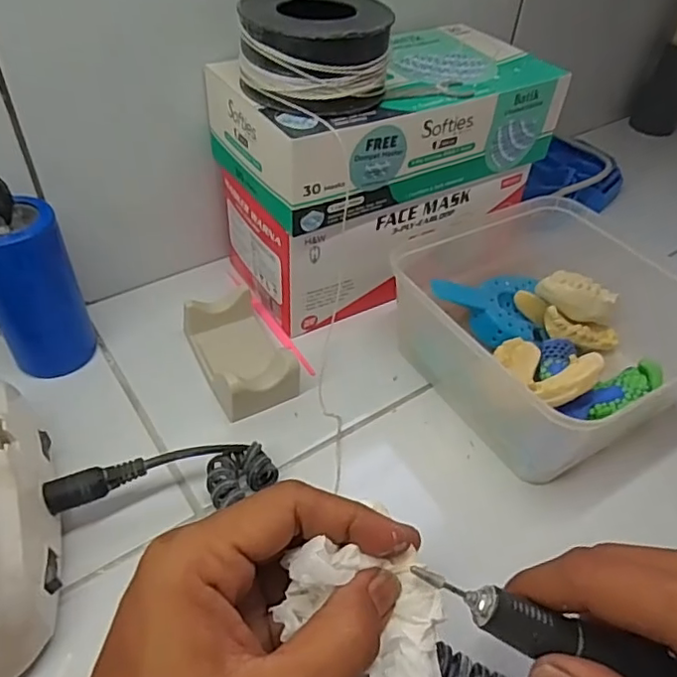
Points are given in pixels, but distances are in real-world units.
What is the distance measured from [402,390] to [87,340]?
20.5 centimetres

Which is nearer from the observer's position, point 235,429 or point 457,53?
point 235,429

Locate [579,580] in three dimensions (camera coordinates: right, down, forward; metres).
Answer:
(0.085, 0.086, 0.204)

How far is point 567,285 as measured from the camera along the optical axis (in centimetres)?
36.4

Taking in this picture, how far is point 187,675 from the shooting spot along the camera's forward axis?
0.18 m

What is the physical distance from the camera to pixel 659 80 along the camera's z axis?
625 millimetres

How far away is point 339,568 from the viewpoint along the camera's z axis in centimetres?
21.9

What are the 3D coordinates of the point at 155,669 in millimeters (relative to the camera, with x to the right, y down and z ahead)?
(-57, 103, 180)

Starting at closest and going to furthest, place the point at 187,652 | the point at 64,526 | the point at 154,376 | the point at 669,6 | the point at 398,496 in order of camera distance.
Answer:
the point at 187,652
the point at 64,526
the point at 398,496
the point at 154,376
the point at 669,6

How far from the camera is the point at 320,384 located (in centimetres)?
37.0

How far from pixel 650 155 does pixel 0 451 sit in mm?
701

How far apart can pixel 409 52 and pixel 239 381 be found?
9.89 inches

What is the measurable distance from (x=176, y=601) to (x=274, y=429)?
0.518 ft

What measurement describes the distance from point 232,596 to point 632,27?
69.0 centimetres

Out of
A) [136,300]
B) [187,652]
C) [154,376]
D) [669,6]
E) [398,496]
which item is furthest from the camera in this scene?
[669,6]

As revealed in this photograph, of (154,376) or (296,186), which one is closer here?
(296,186)

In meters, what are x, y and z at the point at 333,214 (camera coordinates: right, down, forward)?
(-0.003, -0.072, 0.338)

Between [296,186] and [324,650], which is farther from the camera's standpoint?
[296,186]

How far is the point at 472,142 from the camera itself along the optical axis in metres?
0.36

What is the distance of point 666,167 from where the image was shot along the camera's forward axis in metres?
0.66

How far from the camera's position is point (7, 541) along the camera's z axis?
23.4 centimetres

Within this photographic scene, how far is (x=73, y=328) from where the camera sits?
36.0cm
